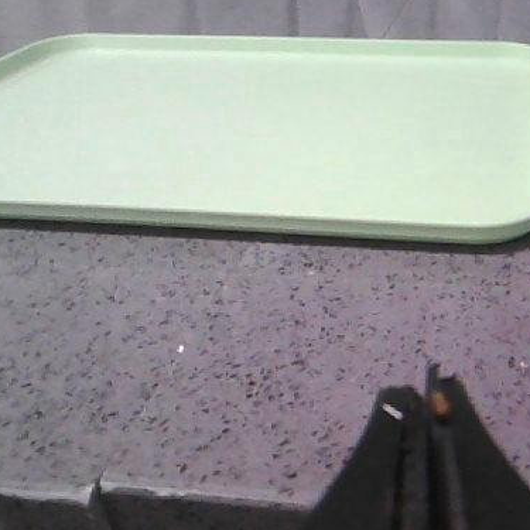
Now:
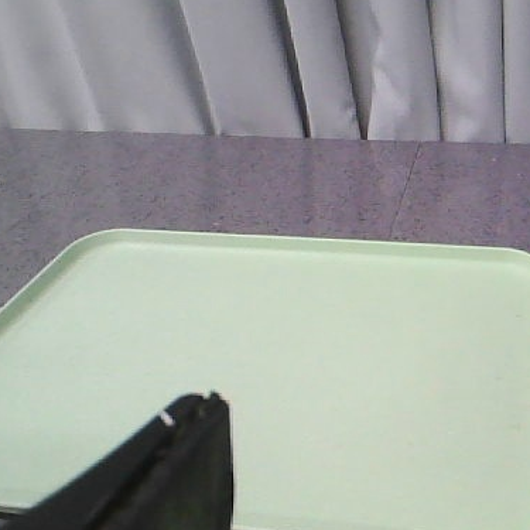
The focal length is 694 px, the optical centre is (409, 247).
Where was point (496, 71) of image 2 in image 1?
out of view
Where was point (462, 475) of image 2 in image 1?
[449, 190]
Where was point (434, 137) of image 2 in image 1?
out of view
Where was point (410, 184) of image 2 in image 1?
[400, 18]
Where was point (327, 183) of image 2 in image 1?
[312, 19]
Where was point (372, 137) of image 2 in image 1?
out of view
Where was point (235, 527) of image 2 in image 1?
[195, 216]
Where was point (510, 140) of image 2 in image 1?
out of view
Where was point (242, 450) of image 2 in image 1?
[207, 175]
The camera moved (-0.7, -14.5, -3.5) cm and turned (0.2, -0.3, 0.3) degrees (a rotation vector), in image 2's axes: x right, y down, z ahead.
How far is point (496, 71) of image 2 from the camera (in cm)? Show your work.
Same point in image 1: out of view, so can't triangulate
Depth by eye ≈ 72.4 cm
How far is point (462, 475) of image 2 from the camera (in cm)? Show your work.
Same point in image 1: (449, 190)
Lens distortion: small
Corrected for the turn = (449, 190) rotated by (-0.2, 0.3, -0.3) degrees = (452, 192)
Parallax in y = 192 - 475 = -283 px
Pixels from centre = 192 - 247 = -55 px
Depth = (focal length * move down - pixels from centre * move ahead) / parallax = (694 * (-14.5) - (-55) * (-3.5)) / (-283) = (-10063 - 192.5) / (-283) = -10255.5 / (-283) = 36.2 cm
